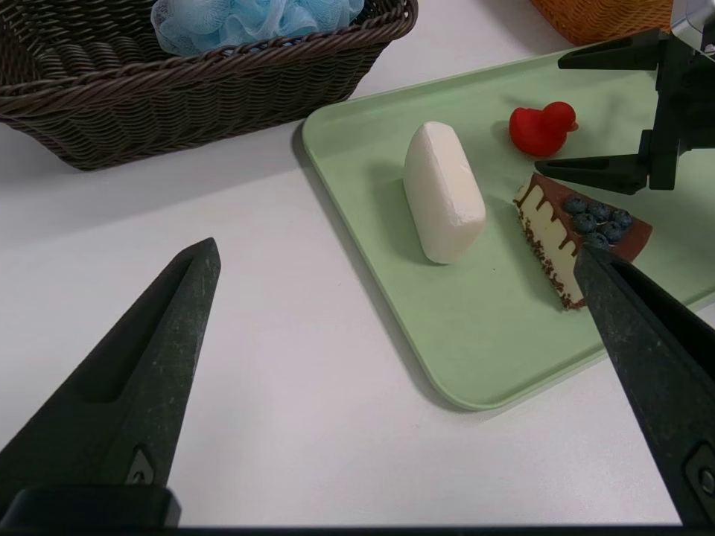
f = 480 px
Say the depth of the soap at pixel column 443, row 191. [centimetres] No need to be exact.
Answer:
31 centimetres
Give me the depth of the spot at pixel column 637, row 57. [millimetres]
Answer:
363 millimetres
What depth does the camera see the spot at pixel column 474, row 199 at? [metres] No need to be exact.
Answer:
0.30 metres
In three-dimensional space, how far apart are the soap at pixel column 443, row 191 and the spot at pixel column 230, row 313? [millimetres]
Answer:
157 millimetres
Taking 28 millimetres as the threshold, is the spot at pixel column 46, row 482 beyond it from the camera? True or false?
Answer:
true
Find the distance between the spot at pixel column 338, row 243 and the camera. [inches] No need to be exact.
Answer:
14 inches
